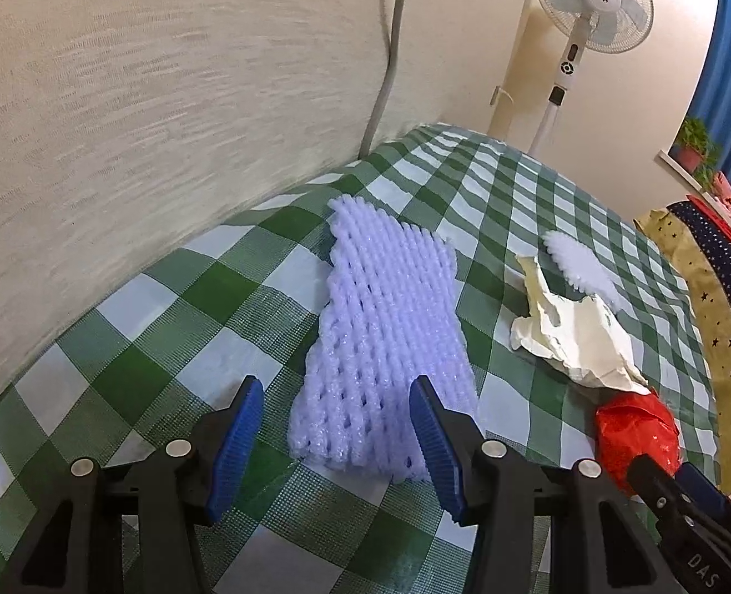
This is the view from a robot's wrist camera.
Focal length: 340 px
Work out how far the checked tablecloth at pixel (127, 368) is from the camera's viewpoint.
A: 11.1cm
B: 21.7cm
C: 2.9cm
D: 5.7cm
A
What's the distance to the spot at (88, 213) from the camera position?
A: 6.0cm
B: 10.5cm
B
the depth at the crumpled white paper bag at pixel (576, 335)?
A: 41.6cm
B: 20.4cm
B
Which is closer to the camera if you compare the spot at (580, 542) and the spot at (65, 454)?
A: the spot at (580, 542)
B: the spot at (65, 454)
A
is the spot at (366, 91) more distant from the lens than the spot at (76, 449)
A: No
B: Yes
B
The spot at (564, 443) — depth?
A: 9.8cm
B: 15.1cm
B
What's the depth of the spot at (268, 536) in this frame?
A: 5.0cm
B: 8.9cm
B
